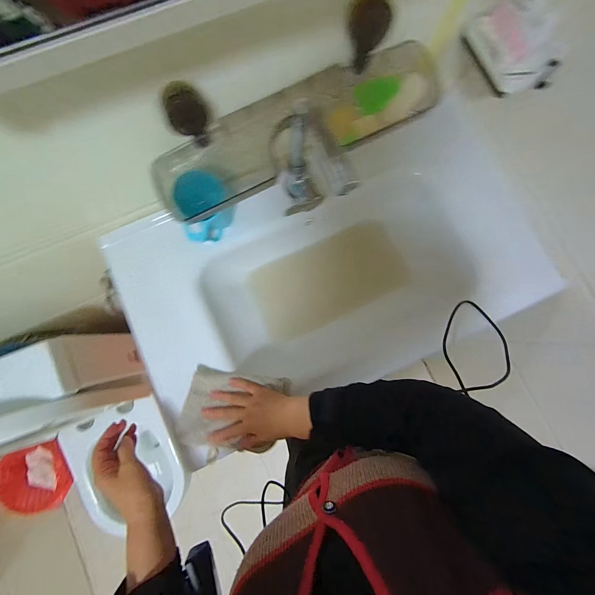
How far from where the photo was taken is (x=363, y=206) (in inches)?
25.95

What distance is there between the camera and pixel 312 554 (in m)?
0.234

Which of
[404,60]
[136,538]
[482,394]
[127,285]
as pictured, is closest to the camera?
[136,538]

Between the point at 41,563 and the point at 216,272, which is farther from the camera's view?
the point at 41,563

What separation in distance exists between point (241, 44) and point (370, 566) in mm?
546

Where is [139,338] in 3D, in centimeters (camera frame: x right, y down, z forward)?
(-29.7, 7.6, 51.7)

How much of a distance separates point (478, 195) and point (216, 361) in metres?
0.651

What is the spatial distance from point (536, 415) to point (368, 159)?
0.819 meters

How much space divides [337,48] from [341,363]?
504 mm

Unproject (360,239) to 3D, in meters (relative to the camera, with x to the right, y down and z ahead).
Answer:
(0.151, -0.138, 0.661)

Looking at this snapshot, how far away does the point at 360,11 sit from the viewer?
1.135ft

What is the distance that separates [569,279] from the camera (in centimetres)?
56.1

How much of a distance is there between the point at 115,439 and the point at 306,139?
0.569m

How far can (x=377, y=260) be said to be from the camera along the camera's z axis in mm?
653

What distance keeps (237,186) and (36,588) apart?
165.9cm

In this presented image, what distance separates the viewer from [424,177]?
2.026 ft

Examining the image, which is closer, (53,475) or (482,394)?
(482,394)

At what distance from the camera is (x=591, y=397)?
0.630m

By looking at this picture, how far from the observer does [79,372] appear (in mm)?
683

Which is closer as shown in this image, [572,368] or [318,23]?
[318,23]

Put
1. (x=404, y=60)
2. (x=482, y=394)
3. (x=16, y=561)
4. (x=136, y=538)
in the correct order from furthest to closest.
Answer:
(x=16, y=561) → (x=482, y=394) → (x=404, y=60) → (x=136, y=538)

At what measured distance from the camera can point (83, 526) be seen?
1.262m

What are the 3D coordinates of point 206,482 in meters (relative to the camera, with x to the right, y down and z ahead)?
(-0.326, 0.666, 0.990)
